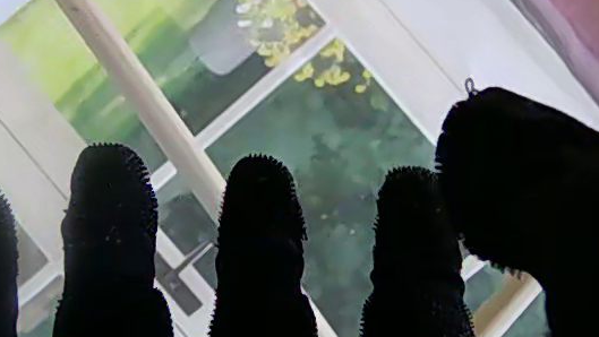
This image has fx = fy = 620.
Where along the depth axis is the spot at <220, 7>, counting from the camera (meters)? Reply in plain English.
I'd estimate 0.501m.

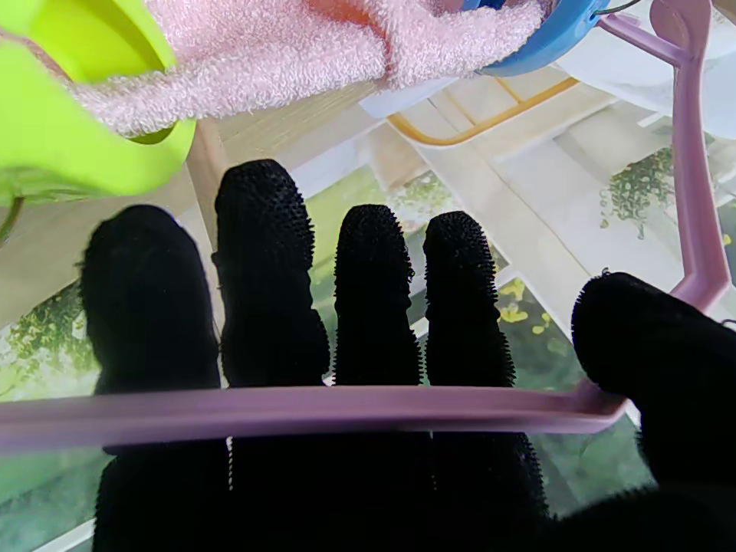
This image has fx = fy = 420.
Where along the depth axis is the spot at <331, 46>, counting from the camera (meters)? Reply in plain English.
I'd estimate 0.166m.

